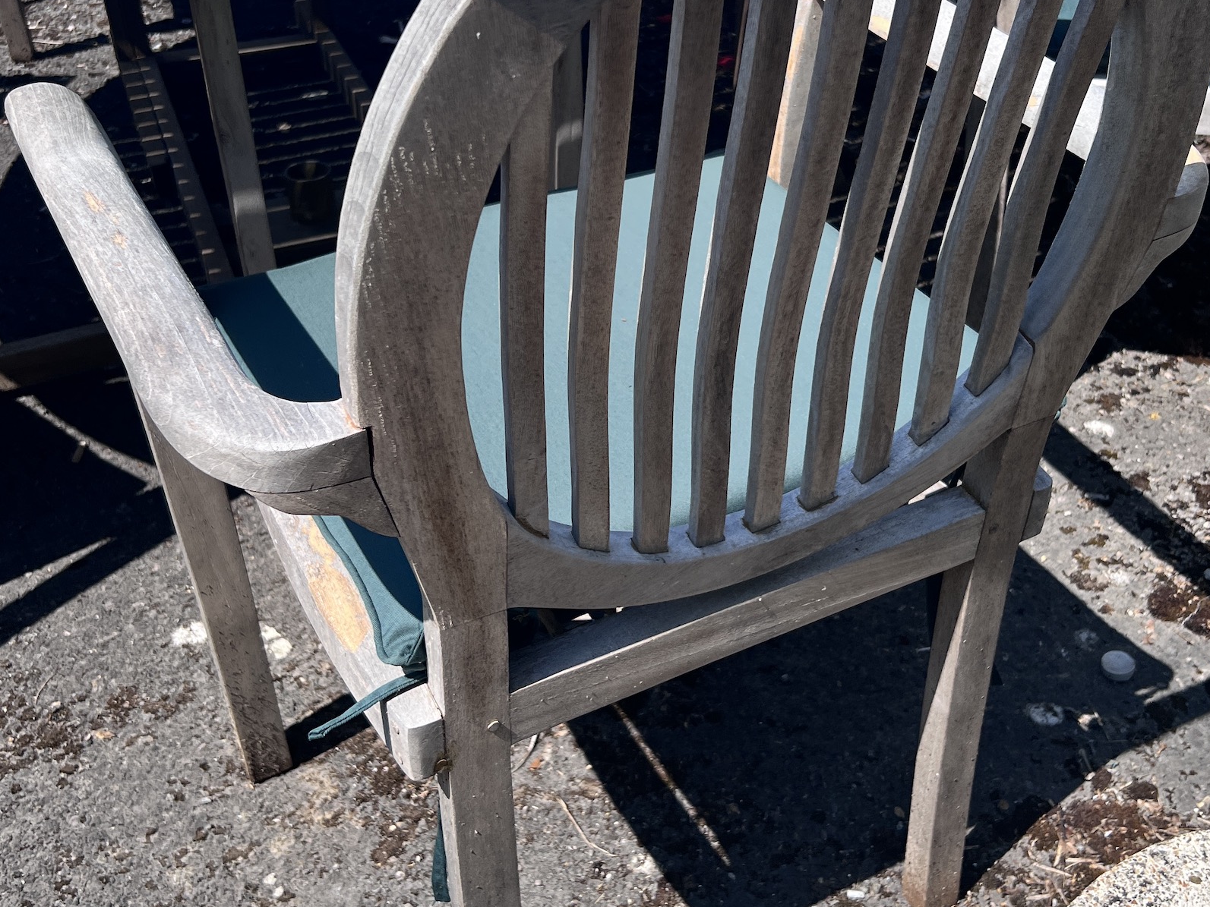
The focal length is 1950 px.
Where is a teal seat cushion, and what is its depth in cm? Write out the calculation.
Position in the image: (307, 371)
Edge pixels: (266, 388), (973, 337)
Size in pixels = sqrt((973 - 266)**2 + (388 - 337)**2) = 709 px
Real size ~ 51.0 cm
Distance = focal length * real size / size in pixels = 1950 * 51.0 / 709 = 140.3 cm
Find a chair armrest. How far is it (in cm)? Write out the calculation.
Position in the image: (172, 317)
Edge pixels: (8, 99), (299, 489)
Size in pixels = sqrt((299 - 8)**2 + (489 - 99)**2) = 487 px
Real size ~ 28.1 cm
Distance = focal length * real size / size in pixels = 1950 * 28.1 / 487 = 112.5 cm
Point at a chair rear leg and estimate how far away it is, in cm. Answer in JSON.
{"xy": [967, 672], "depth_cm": 146.0}
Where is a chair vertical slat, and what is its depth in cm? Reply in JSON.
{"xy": [816, 165], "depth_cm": 105.9}
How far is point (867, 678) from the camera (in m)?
1.84
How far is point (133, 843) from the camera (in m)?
1.66
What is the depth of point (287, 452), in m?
1.03
